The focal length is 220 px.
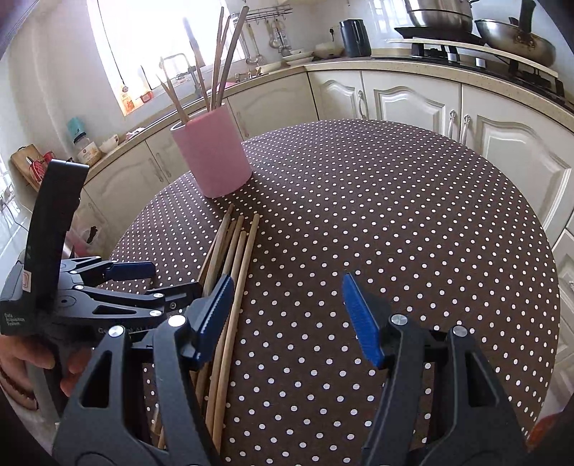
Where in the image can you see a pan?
(517, 39)

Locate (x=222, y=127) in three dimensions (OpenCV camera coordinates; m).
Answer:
(-0.080, -0.117, 0.246)

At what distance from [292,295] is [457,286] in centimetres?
12.1

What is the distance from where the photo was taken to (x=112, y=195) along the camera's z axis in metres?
0.85

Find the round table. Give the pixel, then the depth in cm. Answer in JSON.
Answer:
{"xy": [431, 215], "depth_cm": 16.9}

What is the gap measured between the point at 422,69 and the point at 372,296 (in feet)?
2.21

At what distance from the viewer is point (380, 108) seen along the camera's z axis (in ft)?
2.30

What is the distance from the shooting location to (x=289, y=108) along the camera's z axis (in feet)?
3.40

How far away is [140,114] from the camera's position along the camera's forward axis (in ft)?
3.70

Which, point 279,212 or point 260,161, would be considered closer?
point 279,212

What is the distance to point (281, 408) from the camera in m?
0.10

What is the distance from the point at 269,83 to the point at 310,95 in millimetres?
242

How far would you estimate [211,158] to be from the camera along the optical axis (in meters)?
0.26

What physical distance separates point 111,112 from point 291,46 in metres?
1.39

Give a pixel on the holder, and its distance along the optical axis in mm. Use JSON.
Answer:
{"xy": [212, 154], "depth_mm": 254}

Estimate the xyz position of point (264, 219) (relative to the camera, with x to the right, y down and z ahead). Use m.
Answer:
(-0.024, -0.003, 0.226)

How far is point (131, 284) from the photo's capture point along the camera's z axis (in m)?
0.21

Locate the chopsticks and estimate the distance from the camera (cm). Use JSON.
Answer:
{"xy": [237, 258], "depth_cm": 19.0}

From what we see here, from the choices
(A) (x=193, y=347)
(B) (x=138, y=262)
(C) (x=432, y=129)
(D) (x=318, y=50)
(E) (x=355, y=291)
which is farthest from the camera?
(D) (x=318, y=50)

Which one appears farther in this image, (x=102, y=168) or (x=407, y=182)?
(x=102, y=168)

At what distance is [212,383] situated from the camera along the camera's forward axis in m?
0.11
